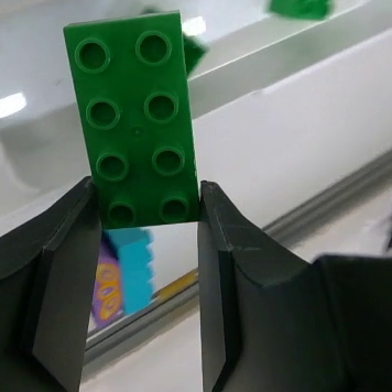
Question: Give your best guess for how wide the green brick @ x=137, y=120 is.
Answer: 30 mm

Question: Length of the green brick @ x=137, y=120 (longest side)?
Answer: 61 mm

